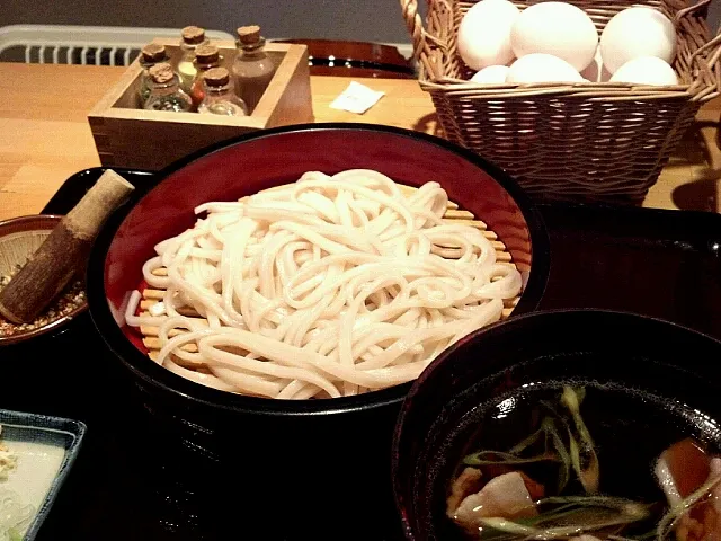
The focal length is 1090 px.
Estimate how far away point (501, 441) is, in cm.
46.6
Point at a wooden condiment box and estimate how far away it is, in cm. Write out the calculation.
Pixel: (194, 129)
Endpoints: (95, 140), (309, 81)
Size in pixels = √((309 - 95)² + (140 - 81)²) = 222 px
True size ≈ 14.3 cm
Depth = focal length · true size / size in pixels = 1090 · 14.3 / 222 = 70.2 cm
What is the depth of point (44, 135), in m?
0.781
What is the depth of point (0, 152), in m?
0.767
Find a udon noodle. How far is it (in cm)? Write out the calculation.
Pixel: (321, 287)
Endpoints: (125, 315), (514, 267)
Size in pixels = √((514 - 125)² + (315 - 267)²) = 392 px
True size ≈ 20.8 cm
Depth = focal length · true size / size in pixels = 1090 · 20.8 / 392 = 57.8 cm
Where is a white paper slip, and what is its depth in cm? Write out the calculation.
Pixel: (356, 98)
Endpoints: (330, 104), (384, 92)
Size in pixels = √((384 - 330)² + (104 - 92)²) = 55 px
True size ≈ 4.1 cm
Depth = focal length · true size / size in pixels = 1090 · 4.1 / 55 = 81.3 cm
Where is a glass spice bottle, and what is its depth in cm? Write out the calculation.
Pixel: (251, 65)
Endpoints: (250, 26), (252, 109)
Size in pixels = √((252 - 250)² + (109 - 26)²) = 83 px
True size ≈ 5.6 cm
Depth = focal length · true size / size in pixels = 1090 · 5.6 / 83 = 73.5 cm
